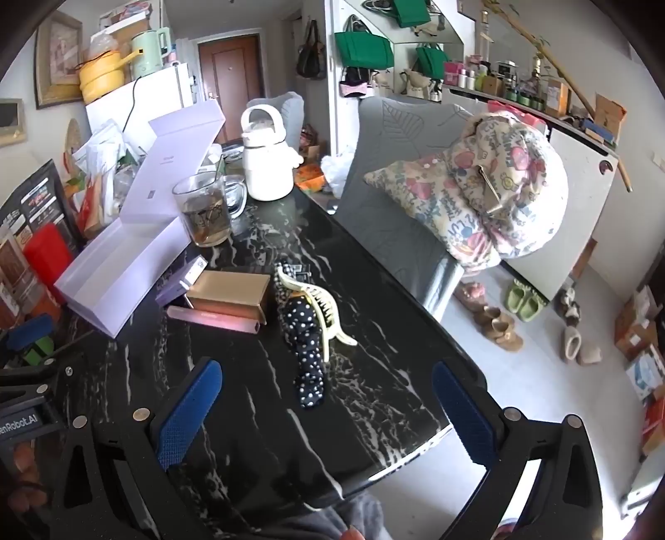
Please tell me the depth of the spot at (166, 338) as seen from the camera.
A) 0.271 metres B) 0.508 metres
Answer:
A)
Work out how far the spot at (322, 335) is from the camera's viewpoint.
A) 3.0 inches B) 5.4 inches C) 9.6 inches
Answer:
C)
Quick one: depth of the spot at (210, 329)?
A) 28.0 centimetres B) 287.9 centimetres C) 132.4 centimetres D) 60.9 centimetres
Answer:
A)
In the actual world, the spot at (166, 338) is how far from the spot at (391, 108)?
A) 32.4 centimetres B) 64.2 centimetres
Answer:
B)
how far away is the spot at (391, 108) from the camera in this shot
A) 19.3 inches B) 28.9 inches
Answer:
A)
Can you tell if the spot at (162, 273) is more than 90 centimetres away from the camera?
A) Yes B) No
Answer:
B)
